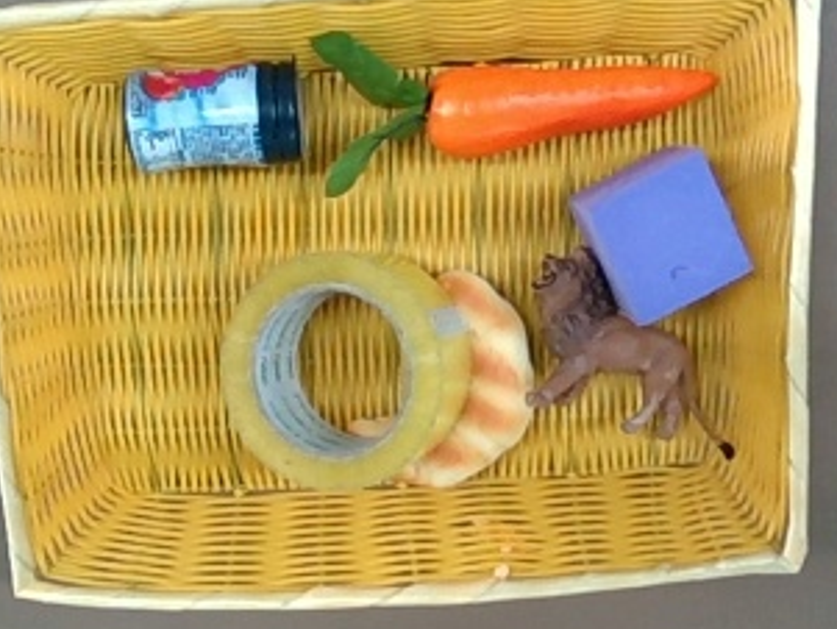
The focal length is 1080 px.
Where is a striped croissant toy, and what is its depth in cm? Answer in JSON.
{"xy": [490, 388], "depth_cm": 52.9}
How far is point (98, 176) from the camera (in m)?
0.540
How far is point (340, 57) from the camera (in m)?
0.502
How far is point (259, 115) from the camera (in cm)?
48.7
